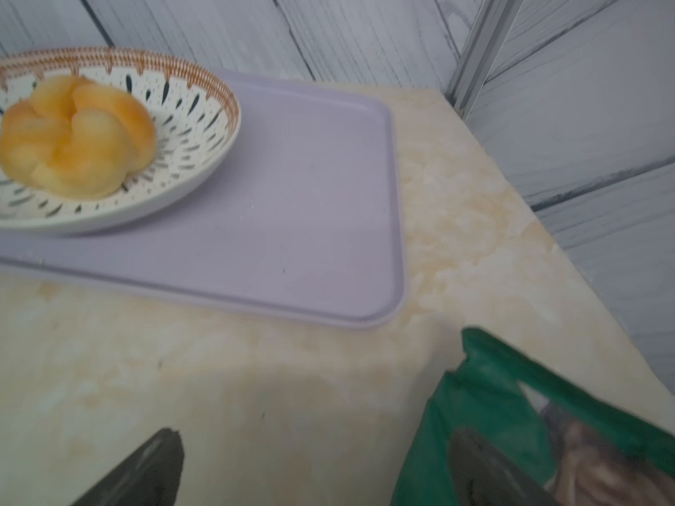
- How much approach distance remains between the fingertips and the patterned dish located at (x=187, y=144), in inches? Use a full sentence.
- Along the gripper's pointing direction, the patterned dish located at (x=187, y=144) lies ahead of the fingertips by 6.8in.
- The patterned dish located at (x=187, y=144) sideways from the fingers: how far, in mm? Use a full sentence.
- To line the gripper up with the patterned dish located at (x=187, y=144), it needs to move 101mm left.
